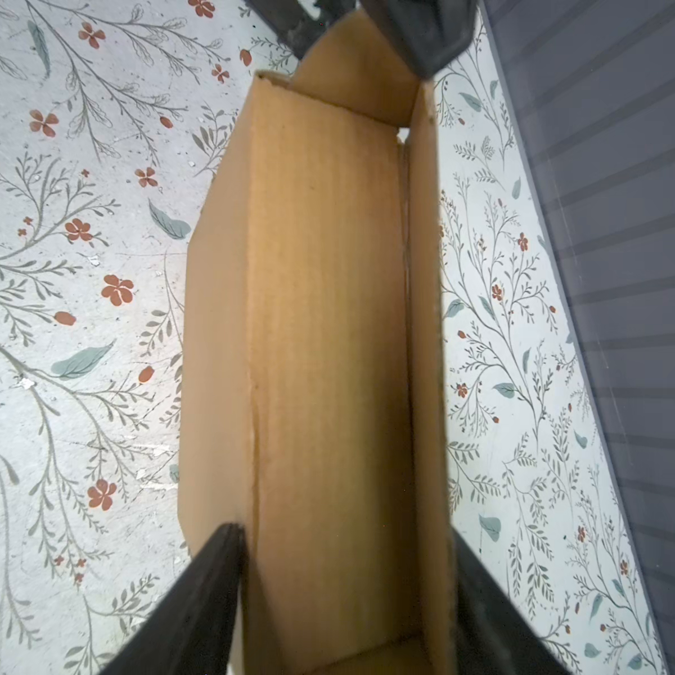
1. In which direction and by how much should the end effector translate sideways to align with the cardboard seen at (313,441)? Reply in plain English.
Estimate: 0.5 centimeters to the left.
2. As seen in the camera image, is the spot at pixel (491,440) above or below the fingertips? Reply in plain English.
The spot at pixel (491,440) appears above the fingertips in the camera image.
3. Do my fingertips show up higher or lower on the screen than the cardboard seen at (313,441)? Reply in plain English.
The fingertips are lower in the picture.
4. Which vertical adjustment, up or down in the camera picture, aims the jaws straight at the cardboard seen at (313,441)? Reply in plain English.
I'd say up.
